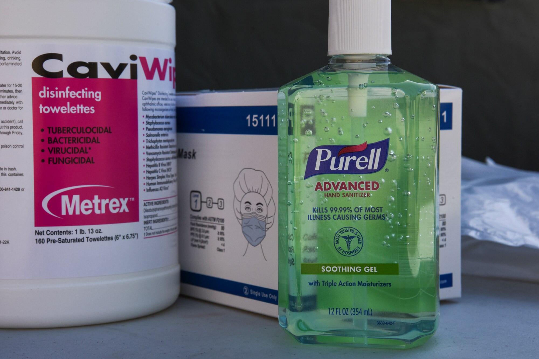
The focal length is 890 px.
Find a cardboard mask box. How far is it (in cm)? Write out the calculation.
Location: (250, 161)
Endpoints: (179, 196), (459, 194)
Size in pixels = √((459 − 179)² + (196 − 194)²) = 280 px
Physical size ≈ 17.6 cm
Distance = focal length × physical size / size in pixels = 890 × 17.6 / 280 = 55.9 cm
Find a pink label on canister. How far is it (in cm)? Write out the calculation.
Location: (84, 151)
Endpoints: (83, 79), (86, 223)
Size in pixels = √((86 − 83)² + (223 − 79)²) = 144 px
Physical size ≈ 8.1 cm
Distance = focal length × physical size / size in pixels = 890 × 8.1 / 144 = 50.1 cm
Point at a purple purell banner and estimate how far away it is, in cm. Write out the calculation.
Location: (347, 159)
Endpoints: (306, 164), (386, 153)
Size in pixels = √((386 − 306)² + (164 − 153)²) = 81 px
Physical size ≈ 4.3 cm
Distance = focal length × physical size / size in pixels = 890 × 4.3 / 81 = 47.2 cm
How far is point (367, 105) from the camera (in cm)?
47.3
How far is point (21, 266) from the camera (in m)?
0.495
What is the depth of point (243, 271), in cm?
54.8
